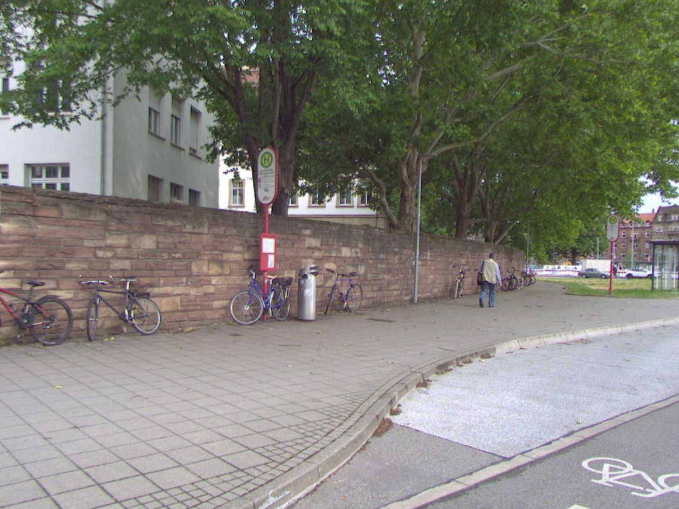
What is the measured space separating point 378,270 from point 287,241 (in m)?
4.34

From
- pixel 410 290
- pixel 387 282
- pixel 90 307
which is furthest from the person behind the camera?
pixel 410 290

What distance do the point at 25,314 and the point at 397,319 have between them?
8.02 metres

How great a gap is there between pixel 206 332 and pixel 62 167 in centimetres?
1488

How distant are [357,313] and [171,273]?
17.1ft

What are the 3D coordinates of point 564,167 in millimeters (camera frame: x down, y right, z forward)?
(-4292, 11475, 31265)

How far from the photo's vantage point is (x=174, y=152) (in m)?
23.0

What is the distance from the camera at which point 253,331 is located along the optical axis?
10.5 metres

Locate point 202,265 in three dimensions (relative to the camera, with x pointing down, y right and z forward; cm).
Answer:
(21, -267, 1105)

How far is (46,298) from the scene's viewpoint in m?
8.07

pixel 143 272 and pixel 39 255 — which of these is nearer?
pixel 39 255

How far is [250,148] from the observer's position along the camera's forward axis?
1328cm

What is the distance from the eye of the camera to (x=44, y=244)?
8.39 m

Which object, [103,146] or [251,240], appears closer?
[251,240]

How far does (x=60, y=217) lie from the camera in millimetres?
8626

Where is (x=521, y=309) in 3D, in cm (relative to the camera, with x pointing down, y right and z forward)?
(154, 519, 1722)

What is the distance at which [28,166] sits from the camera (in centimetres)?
1867

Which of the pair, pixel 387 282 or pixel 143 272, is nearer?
pixel 143 272

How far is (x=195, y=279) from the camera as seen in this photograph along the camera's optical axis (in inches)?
430

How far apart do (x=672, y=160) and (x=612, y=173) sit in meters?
4.18

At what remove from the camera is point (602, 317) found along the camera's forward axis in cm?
1577

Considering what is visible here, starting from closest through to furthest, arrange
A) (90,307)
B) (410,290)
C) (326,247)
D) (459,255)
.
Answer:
(90,307), (326,247), (410,290), (459,255)

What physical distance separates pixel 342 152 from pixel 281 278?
6636mm
